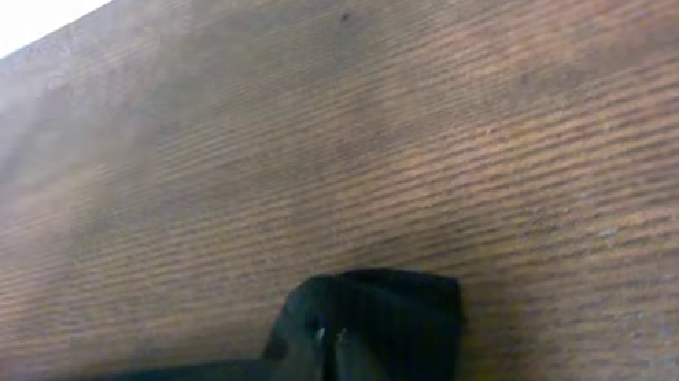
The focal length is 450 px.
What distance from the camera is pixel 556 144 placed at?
0.108 m

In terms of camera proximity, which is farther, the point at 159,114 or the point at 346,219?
the point at 159,114

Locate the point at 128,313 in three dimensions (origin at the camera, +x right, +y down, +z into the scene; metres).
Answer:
(-0.068, 0.040, 0.142)

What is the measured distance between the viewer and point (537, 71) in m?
0.114

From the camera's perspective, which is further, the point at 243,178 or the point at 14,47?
the point at 14,47

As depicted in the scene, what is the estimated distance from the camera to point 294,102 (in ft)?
0.462

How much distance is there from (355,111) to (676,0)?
82 millimetres

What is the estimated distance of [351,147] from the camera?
128mm

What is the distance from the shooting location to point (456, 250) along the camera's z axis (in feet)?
0.359

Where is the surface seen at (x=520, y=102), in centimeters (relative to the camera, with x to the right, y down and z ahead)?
(4.6, -2.2, 11.4)

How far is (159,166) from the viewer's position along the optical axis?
0.155 metres

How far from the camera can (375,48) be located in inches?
5.32

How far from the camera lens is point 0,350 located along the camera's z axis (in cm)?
15.9

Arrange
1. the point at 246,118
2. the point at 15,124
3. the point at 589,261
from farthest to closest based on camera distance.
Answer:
the point at 15,124 > the point at 246,118 > the point at 589,261

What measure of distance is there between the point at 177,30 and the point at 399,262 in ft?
0.419

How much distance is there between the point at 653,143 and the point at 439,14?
0.214 feet

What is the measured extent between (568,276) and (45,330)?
16.6 cm

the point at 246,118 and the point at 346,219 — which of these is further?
the point at 246,118

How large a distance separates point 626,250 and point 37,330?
0.182 m

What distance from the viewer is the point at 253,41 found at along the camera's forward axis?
0.509 ft

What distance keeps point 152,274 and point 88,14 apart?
0.446 ft

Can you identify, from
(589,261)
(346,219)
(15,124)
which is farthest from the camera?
(15,124)

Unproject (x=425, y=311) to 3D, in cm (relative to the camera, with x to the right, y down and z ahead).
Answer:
(2.0, 2.9, 10.5)
